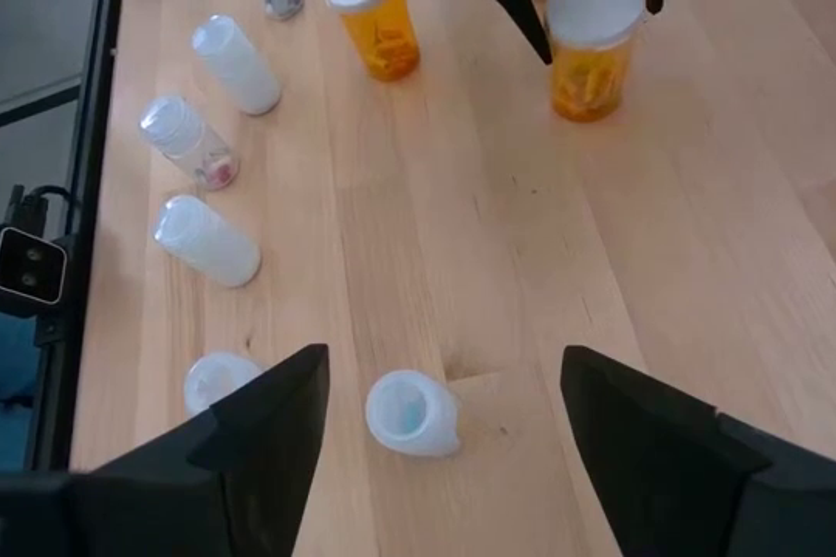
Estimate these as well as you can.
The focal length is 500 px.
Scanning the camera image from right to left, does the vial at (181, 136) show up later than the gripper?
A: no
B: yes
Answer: B: yes
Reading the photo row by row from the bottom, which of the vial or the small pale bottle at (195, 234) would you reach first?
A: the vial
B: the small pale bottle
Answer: B: the small pale bottle
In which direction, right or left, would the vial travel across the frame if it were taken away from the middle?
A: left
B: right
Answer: A: left
